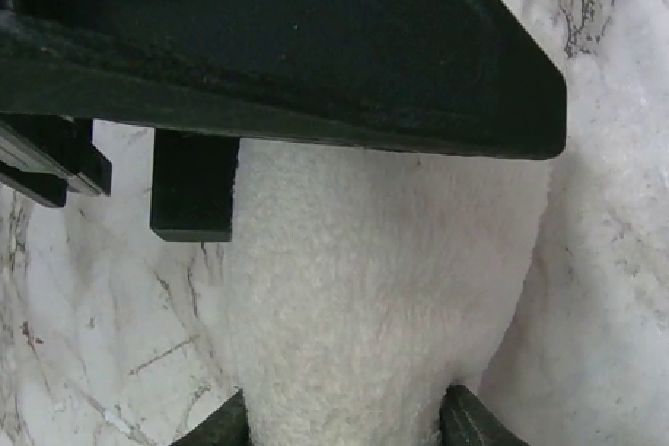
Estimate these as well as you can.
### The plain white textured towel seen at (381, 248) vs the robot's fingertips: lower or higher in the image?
higher

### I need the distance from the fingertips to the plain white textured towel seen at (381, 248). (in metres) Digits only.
0.047

